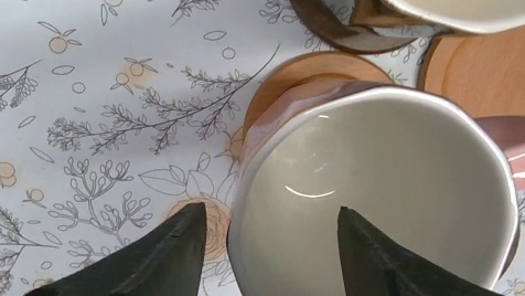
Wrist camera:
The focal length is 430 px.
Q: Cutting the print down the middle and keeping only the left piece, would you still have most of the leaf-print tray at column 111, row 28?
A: yes
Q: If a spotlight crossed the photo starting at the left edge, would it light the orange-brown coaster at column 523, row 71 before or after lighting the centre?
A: after
